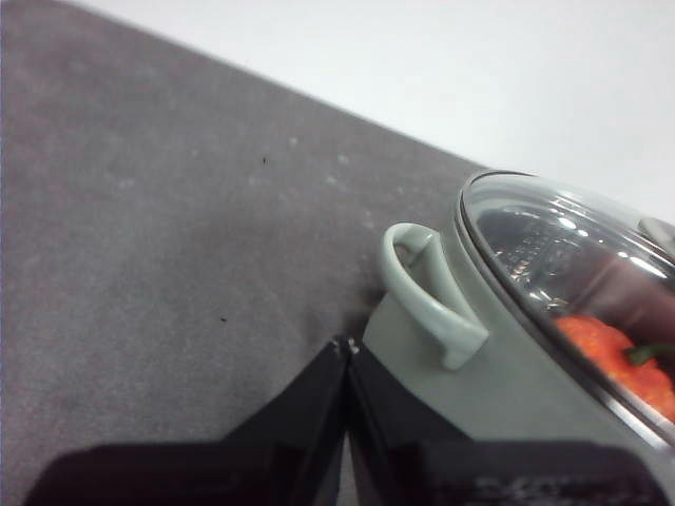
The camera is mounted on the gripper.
- On a mirror-reversed display of this view, which side of the orange pumpkin at (618,353) would the steamer at (464,378) show up on, right or left?
(1) right
(2) left
- 1
- Would you agree or disagree with calling it a mistake to say the steamer at (464,378) is right of the gripper from the camera's view?
(1) disagree
(2) agree
- 1
- Would you disagree or agree with calling it a mistake to say the orange pumpkin at (618,353) is right of the gripper from the camera's view?
(1) disagree
(2) agree
- 1
